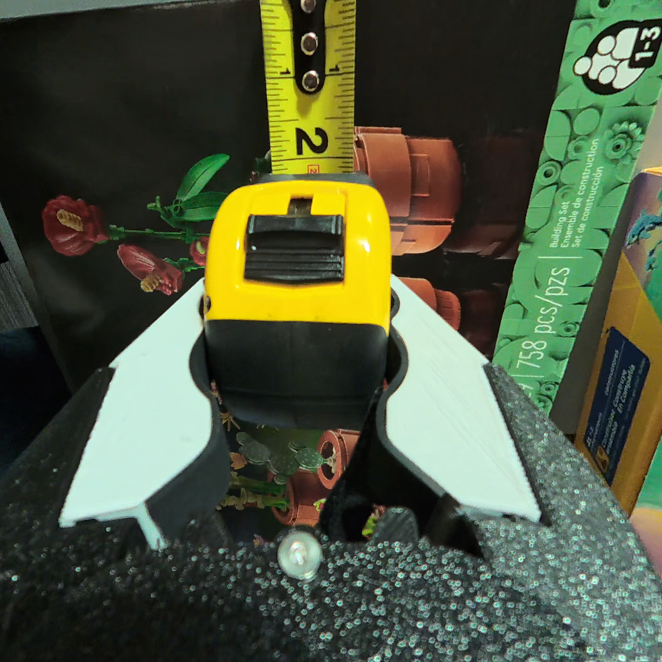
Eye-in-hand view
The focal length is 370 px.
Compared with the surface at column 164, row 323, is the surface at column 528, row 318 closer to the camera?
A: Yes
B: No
B
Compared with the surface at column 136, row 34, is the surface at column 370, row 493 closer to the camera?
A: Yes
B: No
A
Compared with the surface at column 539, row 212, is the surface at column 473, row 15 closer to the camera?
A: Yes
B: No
A
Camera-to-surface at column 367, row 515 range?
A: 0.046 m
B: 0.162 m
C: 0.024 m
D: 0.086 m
D
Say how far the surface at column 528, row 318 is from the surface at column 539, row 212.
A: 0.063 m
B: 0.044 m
B
